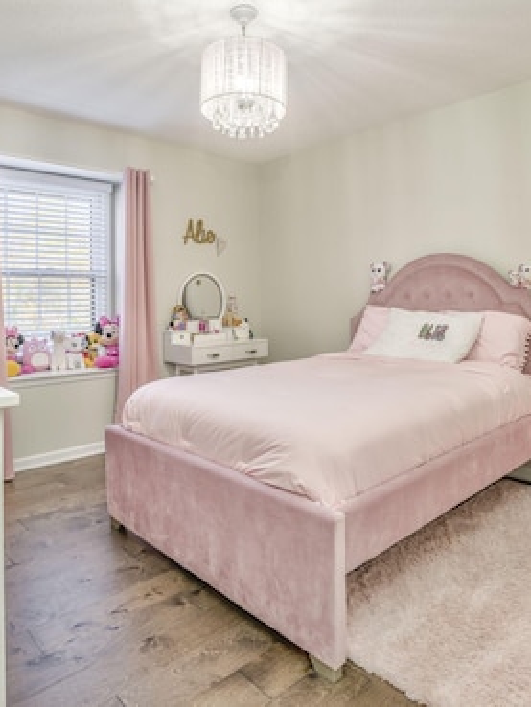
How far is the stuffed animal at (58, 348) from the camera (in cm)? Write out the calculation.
Edges: (58, 330), (59, 371)
Real span ≈ 29.3 cm
Apparent span = √((59 - 58)² + (371 - 330)²) = 41 px
Focal length ≈ 530 px
Depth = focal length × real span / apparent span = 530 × 29.3 / 41 = 378.8 cm
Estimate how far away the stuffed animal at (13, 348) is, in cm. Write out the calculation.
Edges: (13, 325), (15, 377)
Real span ≈ 35.7 cm
Apparent span = √((15 - 13)² + (377 - 325)²) = 52 px
Depth = focal length × real span / apparent span = 530 × 35.7 / 52 = 363.9 cm
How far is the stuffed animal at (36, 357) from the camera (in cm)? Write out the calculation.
Edges: (36, 337), (36, 372)
Real span ≈ 24.7 cm
Apparent span = 372 - 337 = 35 px
Depth = focal length × real span / apparent span = 530 × 24.7 / 35 = 374.0 cm
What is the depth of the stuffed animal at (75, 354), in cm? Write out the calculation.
Edges: (75, 333), (76, 370)
Real span ≈ 27.7 cm
Apparent span = √((76 - 75)² + (370 - 333)²) = 37 px
Depth = focal length × real span / apparent span = 530 × 27.7 / 37 = 396.8 cm
